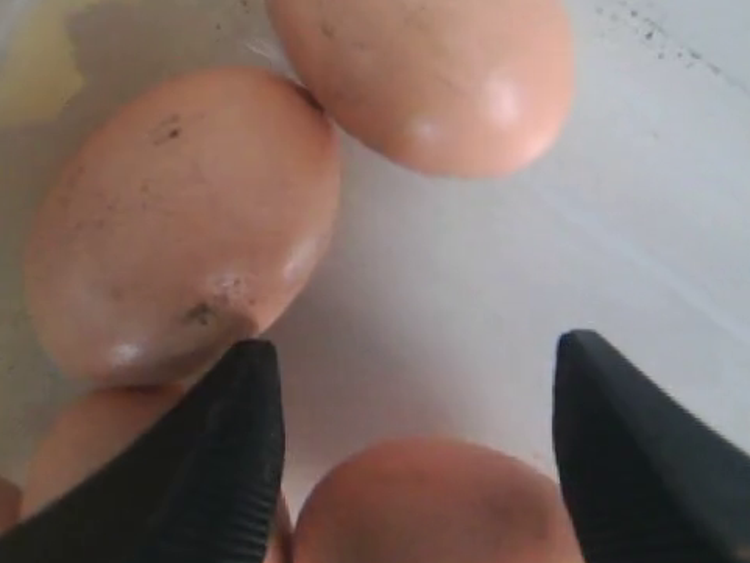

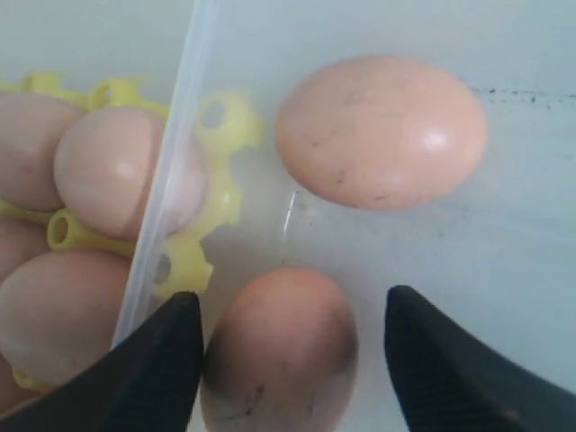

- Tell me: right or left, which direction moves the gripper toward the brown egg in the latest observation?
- right
